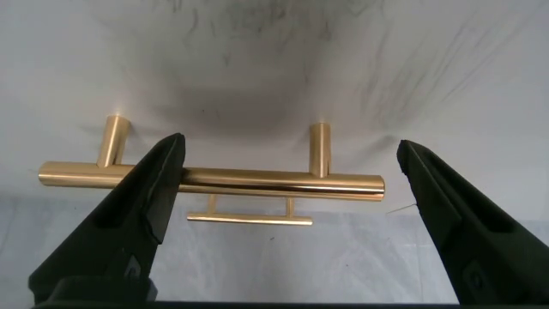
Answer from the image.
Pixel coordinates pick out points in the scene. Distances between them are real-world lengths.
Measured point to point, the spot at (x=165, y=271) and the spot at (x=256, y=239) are 16.4 cm apart.
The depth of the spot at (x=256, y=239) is 49.6 cm.
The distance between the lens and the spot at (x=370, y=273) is 48.1 cm.
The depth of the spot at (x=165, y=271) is 48.0 cm.
